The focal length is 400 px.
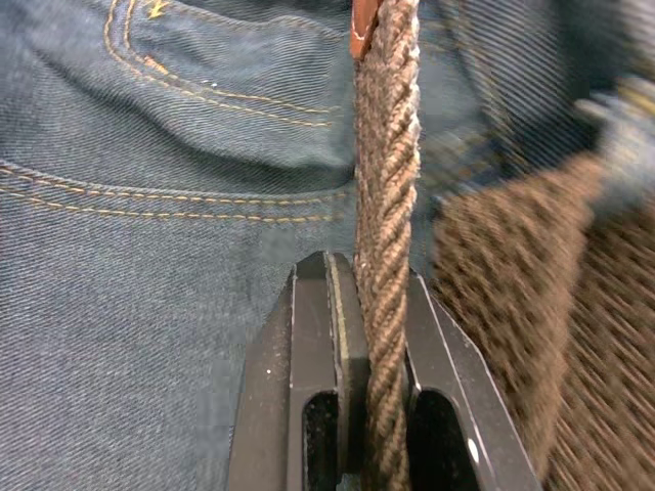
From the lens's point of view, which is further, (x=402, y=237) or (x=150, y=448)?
(x=150, y=448)

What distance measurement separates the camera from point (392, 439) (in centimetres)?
5.8

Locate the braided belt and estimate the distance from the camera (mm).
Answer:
(386, 153), 64 mm

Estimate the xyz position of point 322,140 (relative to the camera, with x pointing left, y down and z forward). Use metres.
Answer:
(0.001, -0.030, 0.115)

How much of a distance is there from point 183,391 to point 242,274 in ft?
0.10

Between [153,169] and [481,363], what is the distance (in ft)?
0.31

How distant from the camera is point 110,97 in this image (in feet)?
0.36

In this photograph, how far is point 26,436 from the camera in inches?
3.31

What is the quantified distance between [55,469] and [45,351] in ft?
0.08

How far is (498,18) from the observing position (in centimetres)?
11.8

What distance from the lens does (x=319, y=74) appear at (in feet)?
0.41

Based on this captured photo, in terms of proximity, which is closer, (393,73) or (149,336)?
(393,73)

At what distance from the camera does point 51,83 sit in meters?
0.11

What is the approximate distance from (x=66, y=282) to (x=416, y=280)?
0.08 metres

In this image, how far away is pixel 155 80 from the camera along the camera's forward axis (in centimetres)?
11.5

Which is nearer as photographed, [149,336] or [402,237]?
[402,237]

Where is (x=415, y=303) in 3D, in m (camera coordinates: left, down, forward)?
(-0.015, 0.010, 0.069)

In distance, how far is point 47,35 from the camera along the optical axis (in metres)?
0.11
